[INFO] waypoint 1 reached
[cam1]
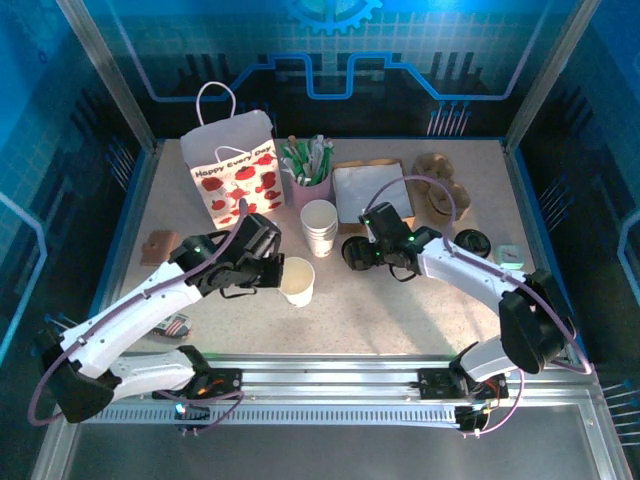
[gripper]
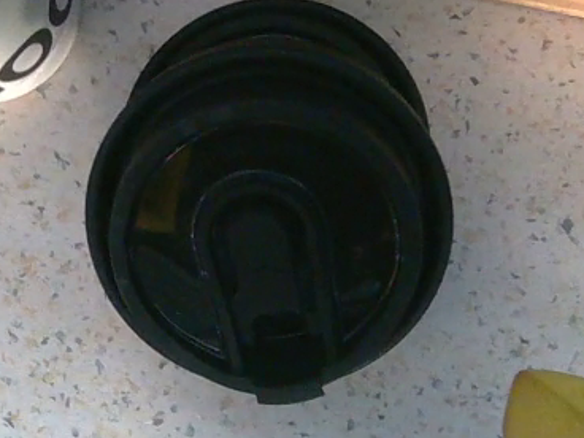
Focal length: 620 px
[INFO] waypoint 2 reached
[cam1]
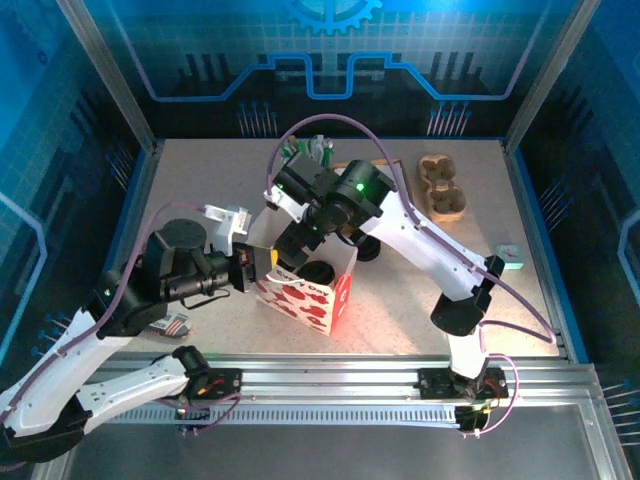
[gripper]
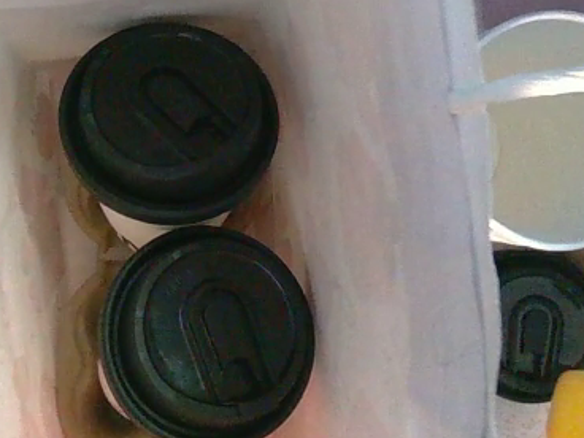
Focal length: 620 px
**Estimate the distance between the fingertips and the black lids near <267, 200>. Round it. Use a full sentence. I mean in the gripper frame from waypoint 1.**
The black lids near <267, 200> lie roughly 2 inches from the fingertips.

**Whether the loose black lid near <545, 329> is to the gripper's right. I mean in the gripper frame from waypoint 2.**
yes

